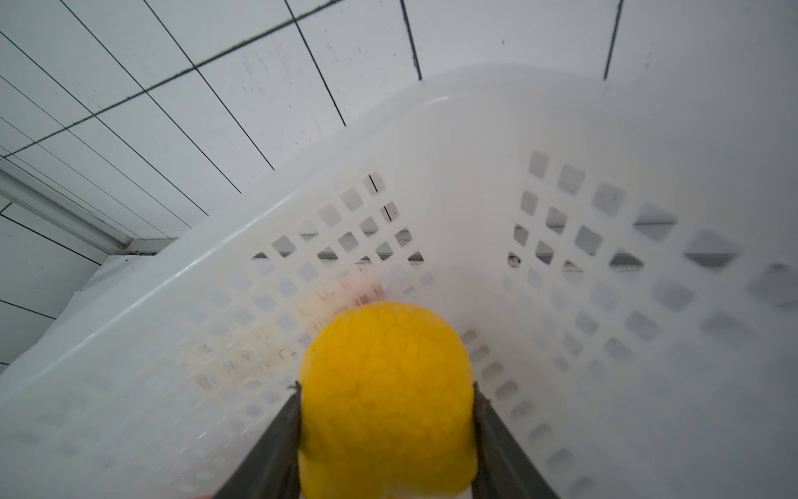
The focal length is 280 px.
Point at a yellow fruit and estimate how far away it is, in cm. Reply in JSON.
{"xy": [386, 376], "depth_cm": 7.9}
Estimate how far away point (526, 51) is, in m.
0.12
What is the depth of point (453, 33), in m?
0.12
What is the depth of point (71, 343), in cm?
10.1
